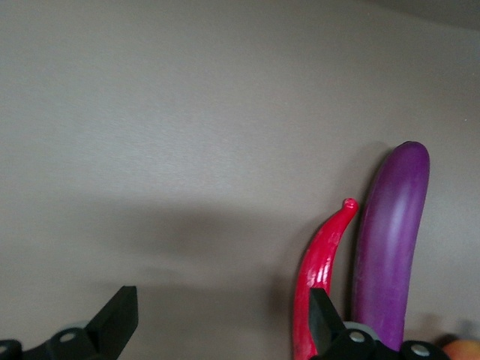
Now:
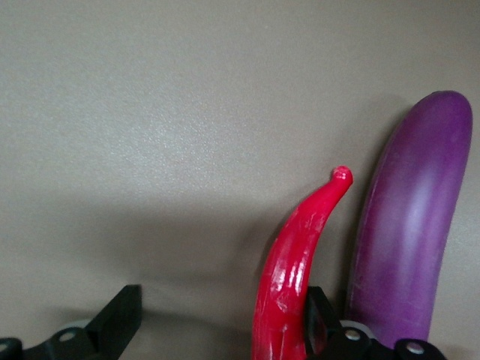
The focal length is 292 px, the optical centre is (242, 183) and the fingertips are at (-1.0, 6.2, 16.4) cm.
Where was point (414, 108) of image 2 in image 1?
[391, 155]
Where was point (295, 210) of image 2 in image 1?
[320, 230]
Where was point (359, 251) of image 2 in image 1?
[359, 255]
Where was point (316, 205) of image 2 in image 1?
[334, 227]
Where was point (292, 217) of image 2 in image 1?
[318, 235]
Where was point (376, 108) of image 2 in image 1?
[365, 152]
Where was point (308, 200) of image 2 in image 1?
[328, 223]
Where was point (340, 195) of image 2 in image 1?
[349, 219]
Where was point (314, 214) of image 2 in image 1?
[333, 233]
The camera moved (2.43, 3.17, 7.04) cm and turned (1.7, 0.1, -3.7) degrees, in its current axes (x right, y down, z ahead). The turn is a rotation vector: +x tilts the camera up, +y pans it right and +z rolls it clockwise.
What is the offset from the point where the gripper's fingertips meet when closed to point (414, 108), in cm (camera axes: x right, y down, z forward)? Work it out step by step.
In image 1: (391, 155)
Lens distortion: small
Corrected for the turn = (391, 155) rotated by (-1.7, -0.1, 3.7) degrees = (391, 173)
Shift in y = 173 - 108 = 65 px
Pixels from centre = 173 - 183 = -10 px
Depth = (focal length * move down - pixels from centre * move ahead) / shift = (292 * 3.17 - (-10) * 7.04) / 65 = (925.64 - (-70.4)) / 65 = 996.04 / 65 = 15.3 cm
Right of the camera = (x - centre x) * depth / focal length = (414 - 242) * 15.3 / 292 = 9.0 cm
Down from the camera = (y - centre y) * depth / focal length = (108 - 183) * 15.3 / 292 = -3.9 cm
From the fingertips = (right, down, depth) - fingertips = (9.0, -3.9, 15.3) - (-1.0, 6.2, 16.4) = (10.0, -10.1, -1.1) cm
Between the fingers? no
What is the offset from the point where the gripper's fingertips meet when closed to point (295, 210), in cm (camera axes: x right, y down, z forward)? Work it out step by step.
In image 1: (320, 230)
Lens distortion: small
Corrected for the turn = (320, 230) rotated by (-1.7, -0.1, 3.7) degrees = (316, 244)
Shift in y = 244 - 210 = 34 px
Pixels from centre = 244 - 183 = 61 px
Depth = (focal length * move down - pixels from centre * move ahead) / shift = (292 * 3.17 - 61 * 7.04) / 34 = (925.64 - 429.44) / 34 = 496.2 / 34 = 14.6 cm
Right of the camera = (x - centre x) * depth / focal length = (295 - 242) * 14.6 / 292 = 2.6 cm
Down from the camera = (y - centre y) * depth / focal length = (210 - 183) * 14.6 / 292 = 1.3 cm
From the fingertips = (right, down, depth) - fingertips = (2.6, 1.3, 14.6) - (-1.0, 6.2, 16.4) = (3.6, -4.9, -1.8) cm
Between the fingers? no
